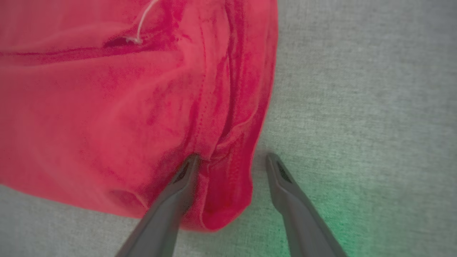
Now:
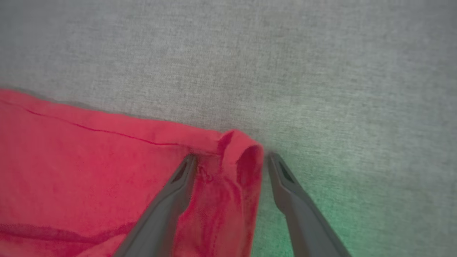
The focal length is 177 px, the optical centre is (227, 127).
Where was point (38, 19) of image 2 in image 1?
out of view
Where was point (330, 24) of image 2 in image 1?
out of view
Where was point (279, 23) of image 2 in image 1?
out of view
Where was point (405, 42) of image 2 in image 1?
out of view
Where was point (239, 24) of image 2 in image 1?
out of view
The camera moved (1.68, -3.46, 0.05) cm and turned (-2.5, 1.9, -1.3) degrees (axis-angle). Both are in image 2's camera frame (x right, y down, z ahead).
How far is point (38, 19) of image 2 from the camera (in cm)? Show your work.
In image 1: out of view, so can't triangulate
Estimated depth: about 13.7 cm
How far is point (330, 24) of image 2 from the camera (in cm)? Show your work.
In image 1: out of view, so can't triangulate
Estimated depth: about 10.4 cm
